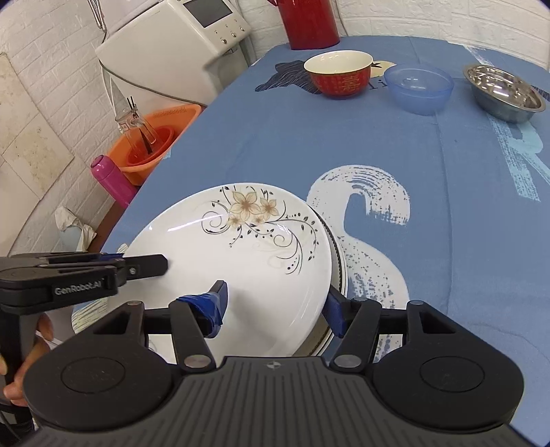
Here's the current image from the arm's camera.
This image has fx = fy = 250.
Estimate the depth separation of the spot at column 416, row 263 relative to the spot at column 191, row 311.
a) 0.170 m b) 0.098 m
b
Estimate the depth separation of the spot at column 396, row 225 relative to the spot at column 201, row 341.
a) 0.484 m b) 0.143 m c) 0.078 m d) 0.263 m
b
Estimate the depth separation of the spot at column 180, row 77 relative to the spot at column 310, row 189.
a) 0.349 m b) 1.644 m c) 0.758 m
a
Distance between the spot at column 416, row 263 and the spot at column 349, row 65 please
a) 0.585 m b) 0.342 m
b
Based on this photo, what's the distance between the spot at column 396, row 225 and the spot at column 191, row 311?
a) 0.186 m b) 0.099 m
a
distance from camera to the spot at column 349, row 65?
a) 0.355 m b) 0.622 m
a
